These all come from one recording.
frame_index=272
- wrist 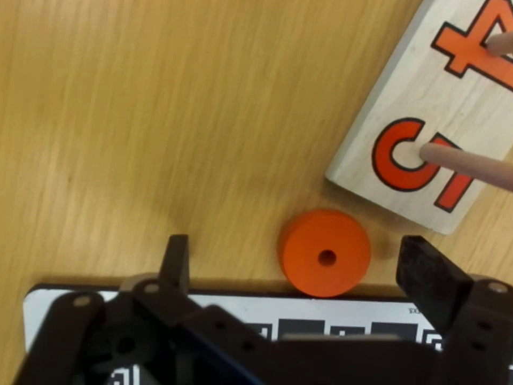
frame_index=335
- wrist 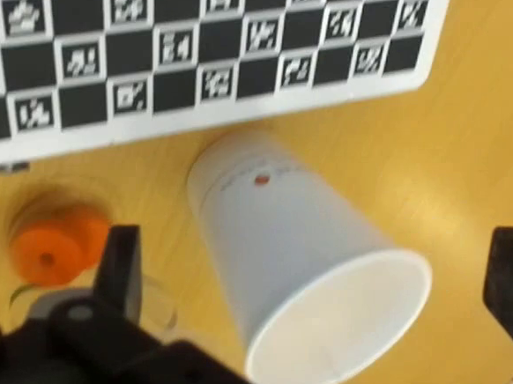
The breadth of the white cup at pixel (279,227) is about 7.3 cm.
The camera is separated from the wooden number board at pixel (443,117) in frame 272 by 14.0 cm.
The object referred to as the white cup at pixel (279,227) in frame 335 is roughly 11.6 cm long.
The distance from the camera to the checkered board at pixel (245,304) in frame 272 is 16.8 cm.
